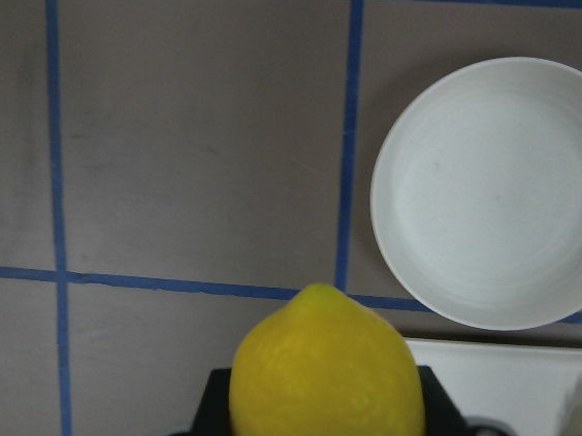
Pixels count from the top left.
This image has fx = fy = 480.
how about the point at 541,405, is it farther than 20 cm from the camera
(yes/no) Yes
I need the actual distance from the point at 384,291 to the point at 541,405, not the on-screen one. 16.3 cm
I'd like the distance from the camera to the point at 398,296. 39.3 cm
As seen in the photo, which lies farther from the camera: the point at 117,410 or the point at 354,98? The point at 117,410
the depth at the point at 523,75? 34.3 cm
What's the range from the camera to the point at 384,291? 39.3 cm
